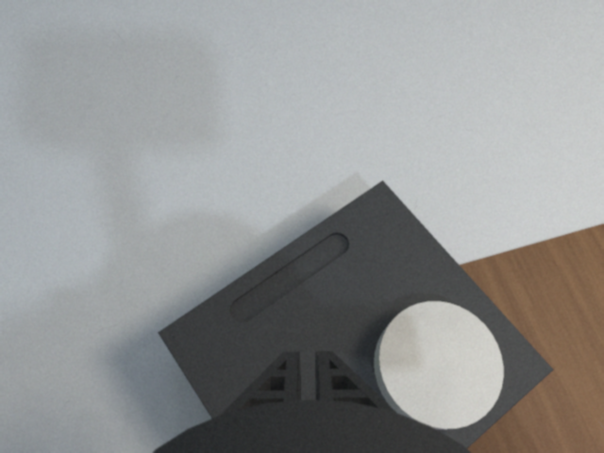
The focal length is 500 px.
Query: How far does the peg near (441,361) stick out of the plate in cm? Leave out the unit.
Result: 1.5
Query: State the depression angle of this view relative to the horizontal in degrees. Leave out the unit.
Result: 67
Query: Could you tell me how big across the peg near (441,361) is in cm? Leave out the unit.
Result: 5.5
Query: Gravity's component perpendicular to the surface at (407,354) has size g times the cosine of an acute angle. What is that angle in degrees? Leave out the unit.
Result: 0
